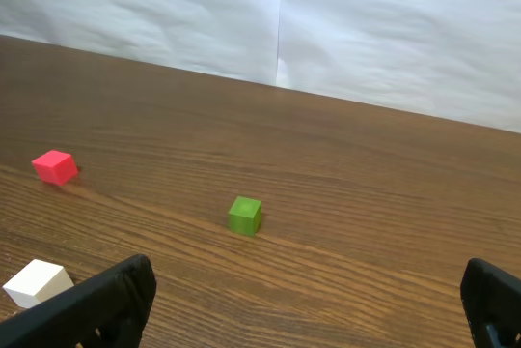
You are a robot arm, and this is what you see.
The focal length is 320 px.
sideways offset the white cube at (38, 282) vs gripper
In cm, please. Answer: 20.0cm to the left.
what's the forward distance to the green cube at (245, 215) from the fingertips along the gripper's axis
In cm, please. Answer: Roughly 18.8cm.
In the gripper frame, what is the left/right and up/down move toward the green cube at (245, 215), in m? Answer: 0.065m to the left, then 0.110m down.
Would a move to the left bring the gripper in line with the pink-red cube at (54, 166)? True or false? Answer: True.
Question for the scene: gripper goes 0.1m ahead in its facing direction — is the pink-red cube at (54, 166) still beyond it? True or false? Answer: True.
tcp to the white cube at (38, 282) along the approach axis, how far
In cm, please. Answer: Roughly 9.0cm.
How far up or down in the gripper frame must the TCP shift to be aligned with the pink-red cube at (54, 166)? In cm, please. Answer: 8.1cm down.
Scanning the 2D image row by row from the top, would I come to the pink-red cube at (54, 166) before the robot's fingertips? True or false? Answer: True.
